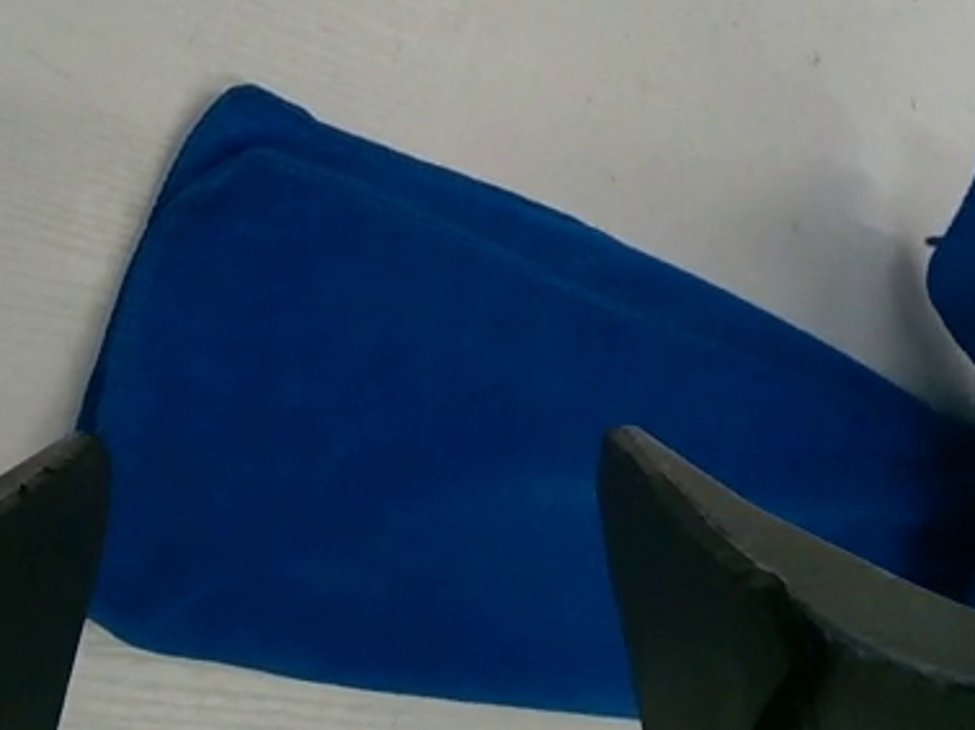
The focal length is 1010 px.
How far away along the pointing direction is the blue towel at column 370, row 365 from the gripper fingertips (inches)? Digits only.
3.9
